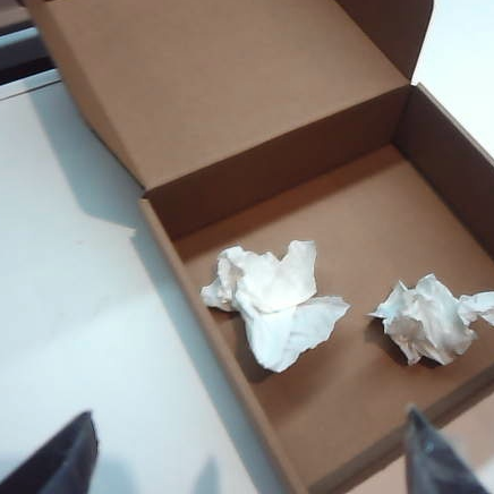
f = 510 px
The gap from the gripper tips to the box at (240, 75) is around 29 centimeters.
